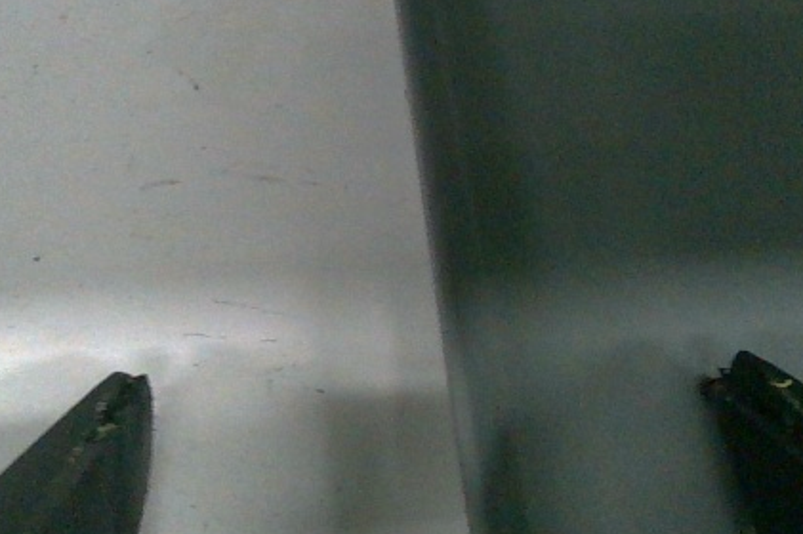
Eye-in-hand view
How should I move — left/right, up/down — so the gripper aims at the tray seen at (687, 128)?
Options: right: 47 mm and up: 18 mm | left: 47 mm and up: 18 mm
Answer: right: 47 mm and up: 18 mm
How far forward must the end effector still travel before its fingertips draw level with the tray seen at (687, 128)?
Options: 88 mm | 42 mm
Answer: 42 mm
